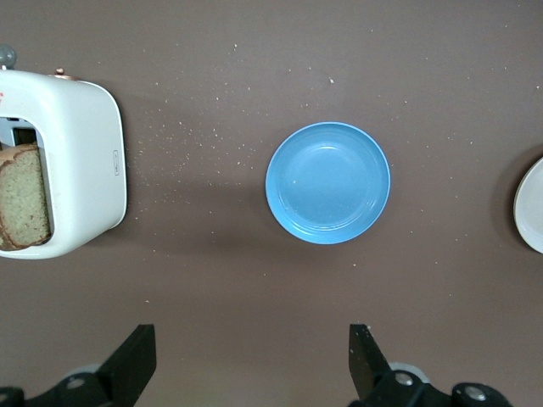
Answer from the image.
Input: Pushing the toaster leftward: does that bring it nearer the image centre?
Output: No
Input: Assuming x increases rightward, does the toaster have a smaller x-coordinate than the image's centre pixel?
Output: Yes
